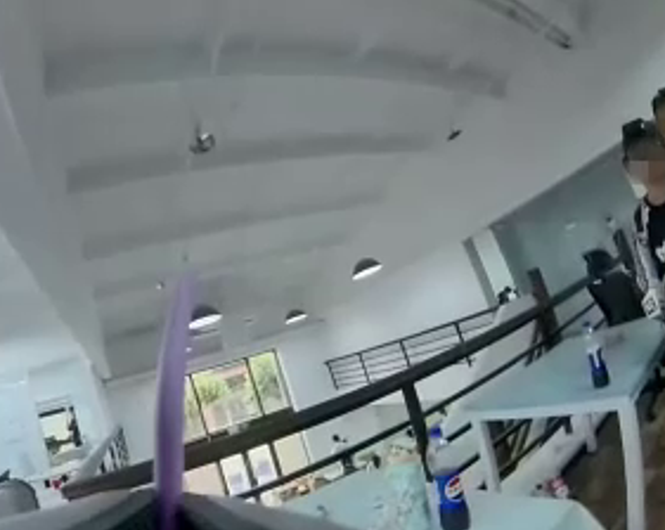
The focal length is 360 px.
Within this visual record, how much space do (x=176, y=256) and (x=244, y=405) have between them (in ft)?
12.910

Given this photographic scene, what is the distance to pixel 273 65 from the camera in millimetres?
2917

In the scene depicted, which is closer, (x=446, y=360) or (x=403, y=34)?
(x=446, y=360)

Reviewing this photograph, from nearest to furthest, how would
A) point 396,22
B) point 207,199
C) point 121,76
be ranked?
1. point 121,76
2. point 396,22
3. point 207,199

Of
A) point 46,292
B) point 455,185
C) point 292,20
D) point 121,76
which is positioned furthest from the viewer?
point 455,185

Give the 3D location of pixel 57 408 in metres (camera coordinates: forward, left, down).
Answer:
(3.995, 3.997, 2.154)

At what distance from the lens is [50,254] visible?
1479 mm

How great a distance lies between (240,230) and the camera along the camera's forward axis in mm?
5590

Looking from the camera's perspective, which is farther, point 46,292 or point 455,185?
point 455,185

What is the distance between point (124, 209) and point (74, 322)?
1.761m

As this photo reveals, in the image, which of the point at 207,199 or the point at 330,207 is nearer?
the point at 207,199

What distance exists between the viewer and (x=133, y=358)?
6.525 m

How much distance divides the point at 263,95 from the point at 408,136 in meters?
2.643

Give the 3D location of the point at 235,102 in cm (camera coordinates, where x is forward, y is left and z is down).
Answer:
(320.8, 80.4, -153.3)

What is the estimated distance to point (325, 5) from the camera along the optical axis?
2.682m

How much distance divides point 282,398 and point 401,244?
416.8 centimetres

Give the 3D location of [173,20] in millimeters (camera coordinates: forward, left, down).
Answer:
(2117, 919, -1733)

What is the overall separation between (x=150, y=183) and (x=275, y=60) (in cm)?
185.4

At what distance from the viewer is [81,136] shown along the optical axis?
8.365 ft

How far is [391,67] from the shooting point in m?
3.747

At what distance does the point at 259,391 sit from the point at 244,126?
19.396ft

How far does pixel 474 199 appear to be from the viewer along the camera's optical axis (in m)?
5.943

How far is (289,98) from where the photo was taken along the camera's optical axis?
141.96 inches
